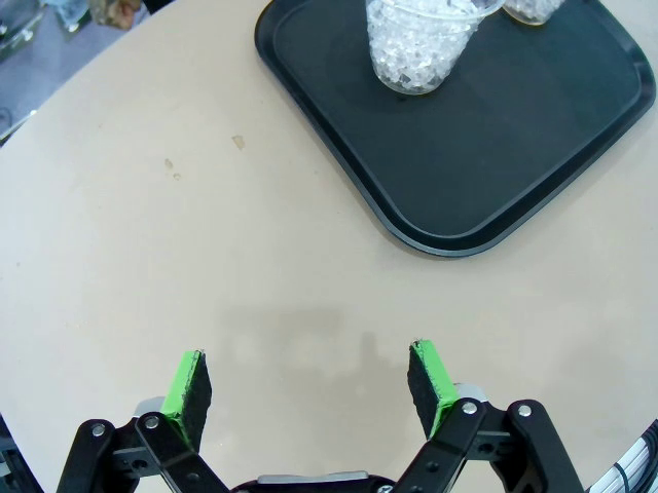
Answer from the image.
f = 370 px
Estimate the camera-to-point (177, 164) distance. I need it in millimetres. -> 266
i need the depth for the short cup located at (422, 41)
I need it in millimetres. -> 189
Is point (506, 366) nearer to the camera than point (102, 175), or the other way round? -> point (506, 366)
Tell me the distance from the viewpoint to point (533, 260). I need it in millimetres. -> 240
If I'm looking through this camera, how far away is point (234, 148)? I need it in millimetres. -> 263
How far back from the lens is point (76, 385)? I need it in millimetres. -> 252
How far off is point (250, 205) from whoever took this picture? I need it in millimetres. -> 258
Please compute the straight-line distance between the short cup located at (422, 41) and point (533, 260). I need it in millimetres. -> 166
